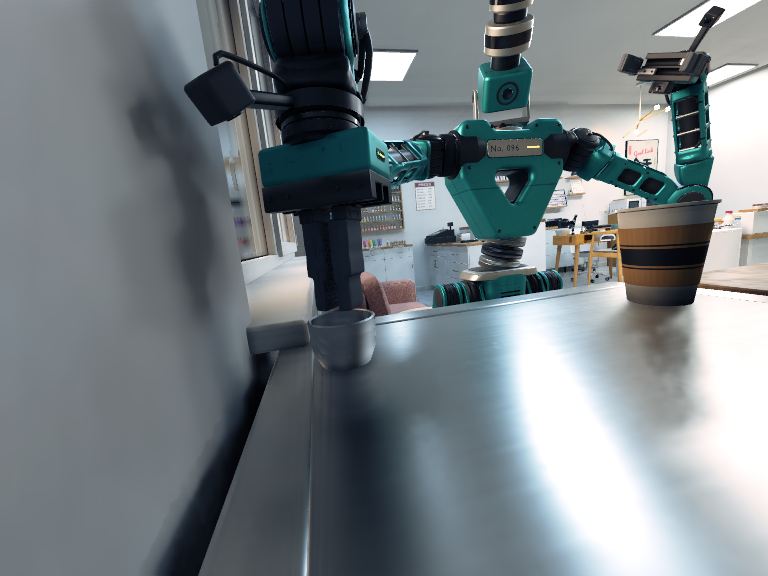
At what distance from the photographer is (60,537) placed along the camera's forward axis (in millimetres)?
85

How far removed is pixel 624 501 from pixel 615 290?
0.409 metres

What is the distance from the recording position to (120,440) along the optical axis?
11.3 cm

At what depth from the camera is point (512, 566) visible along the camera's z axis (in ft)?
0.316

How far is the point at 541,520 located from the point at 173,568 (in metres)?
0.159

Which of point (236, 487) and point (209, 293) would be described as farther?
point (209, 293)

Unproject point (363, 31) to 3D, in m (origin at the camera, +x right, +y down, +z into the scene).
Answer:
(-0.016, -0.196, 0.231)

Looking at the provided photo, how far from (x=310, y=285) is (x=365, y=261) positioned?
4.262 meters

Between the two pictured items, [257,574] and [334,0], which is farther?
[334,0]

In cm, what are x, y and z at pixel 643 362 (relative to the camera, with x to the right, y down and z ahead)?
(18.8, 5.4, 21.9)

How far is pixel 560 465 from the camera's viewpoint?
13.4 centimetres

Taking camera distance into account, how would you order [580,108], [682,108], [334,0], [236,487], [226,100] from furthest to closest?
[580,108]
[682,108]
[334,0]
[226,100]
[236,487]

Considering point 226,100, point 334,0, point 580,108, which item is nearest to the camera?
point 226,100

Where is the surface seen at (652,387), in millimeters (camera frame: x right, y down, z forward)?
(166, 61, 187)

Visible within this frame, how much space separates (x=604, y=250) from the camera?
390.5 centimetres

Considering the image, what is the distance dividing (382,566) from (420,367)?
0.498 ft

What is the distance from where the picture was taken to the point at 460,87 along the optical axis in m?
4.200

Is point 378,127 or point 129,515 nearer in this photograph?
point 129,515

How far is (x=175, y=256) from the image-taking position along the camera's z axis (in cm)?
17.6

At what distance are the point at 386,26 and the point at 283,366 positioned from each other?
3603 millimetres

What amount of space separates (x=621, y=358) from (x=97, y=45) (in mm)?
354

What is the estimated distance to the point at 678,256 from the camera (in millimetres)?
323

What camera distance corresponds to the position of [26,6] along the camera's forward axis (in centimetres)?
9.7
